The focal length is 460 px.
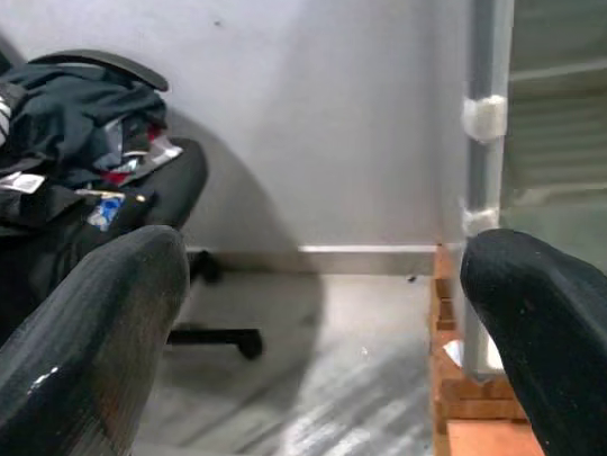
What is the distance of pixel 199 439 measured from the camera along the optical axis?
92.0 cm

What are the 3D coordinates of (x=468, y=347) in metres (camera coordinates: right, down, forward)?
(0.229, 0.166, 0.641)

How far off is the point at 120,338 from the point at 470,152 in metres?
0.432

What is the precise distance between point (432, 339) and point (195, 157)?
0.613 m

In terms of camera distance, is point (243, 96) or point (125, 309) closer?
point (125, 309)

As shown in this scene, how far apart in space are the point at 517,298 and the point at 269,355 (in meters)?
1.009

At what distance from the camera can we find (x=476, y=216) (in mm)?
490

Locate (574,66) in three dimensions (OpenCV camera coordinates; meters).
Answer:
(0.282, -0.167, 0.473)

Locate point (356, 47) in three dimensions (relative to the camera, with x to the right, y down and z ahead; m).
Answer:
(0.098, -0.332, 0.845)

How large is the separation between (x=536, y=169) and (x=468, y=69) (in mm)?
255

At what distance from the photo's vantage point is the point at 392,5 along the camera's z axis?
0.793 m

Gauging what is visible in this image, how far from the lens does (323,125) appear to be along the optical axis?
3.105ft

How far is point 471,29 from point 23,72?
78.0 centimetres

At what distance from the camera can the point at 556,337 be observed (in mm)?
70

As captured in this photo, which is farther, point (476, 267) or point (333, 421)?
point (333, 421)

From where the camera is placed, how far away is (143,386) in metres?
0.080

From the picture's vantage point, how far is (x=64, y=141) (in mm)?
737

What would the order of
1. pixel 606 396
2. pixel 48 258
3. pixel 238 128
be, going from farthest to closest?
pixel 238 128 > pixel 48 258 > pixel 606 396

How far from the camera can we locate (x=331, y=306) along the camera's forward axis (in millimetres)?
1118

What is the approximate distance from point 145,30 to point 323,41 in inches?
13.89

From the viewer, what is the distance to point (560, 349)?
6.9 centimetres

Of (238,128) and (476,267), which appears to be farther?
(238,128)

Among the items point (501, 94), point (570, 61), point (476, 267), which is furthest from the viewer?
point (570, 61)
